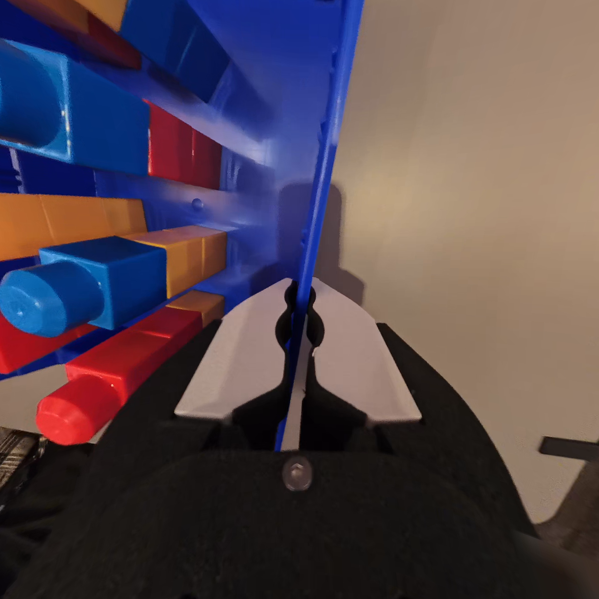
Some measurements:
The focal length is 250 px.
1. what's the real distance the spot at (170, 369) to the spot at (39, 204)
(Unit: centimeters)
12.7
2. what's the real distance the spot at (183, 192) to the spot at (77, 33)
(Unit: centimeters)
8.4
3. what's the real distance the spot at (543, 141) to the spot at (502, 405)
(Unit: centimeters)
20.3
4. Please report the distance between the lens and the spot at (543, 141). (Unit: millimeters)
156
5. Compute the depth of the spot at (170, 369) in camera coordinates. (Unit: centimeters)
7.5
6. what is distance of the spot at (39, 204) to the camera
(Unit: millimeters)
127
